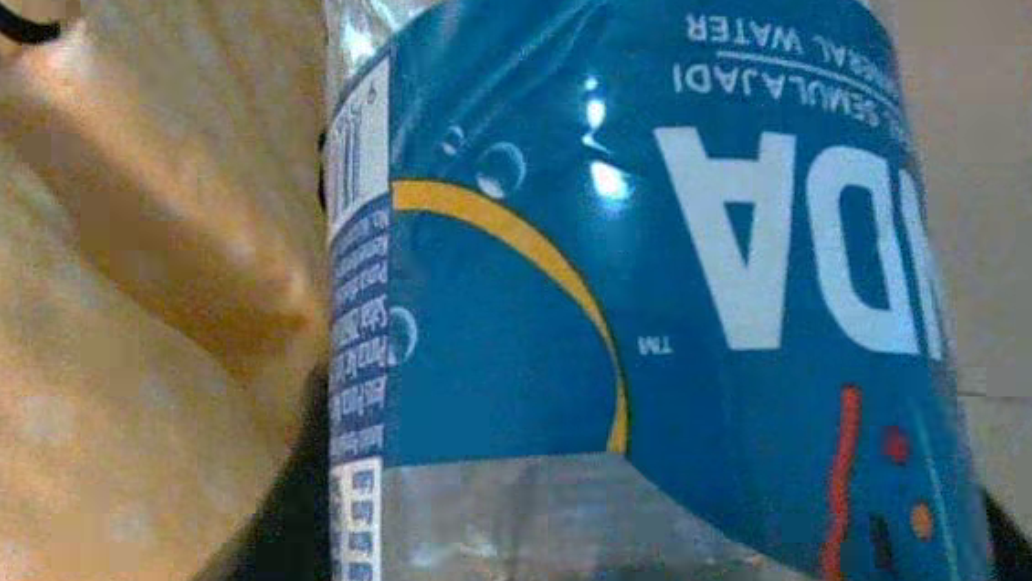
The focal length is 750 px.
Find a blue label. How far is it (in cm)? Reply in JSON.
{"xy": [634, 211], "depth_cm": 5.9}
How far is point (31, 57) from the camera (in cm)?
15.1
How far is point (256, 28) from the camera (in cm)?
23.4
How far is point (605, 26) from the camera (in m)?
0.061
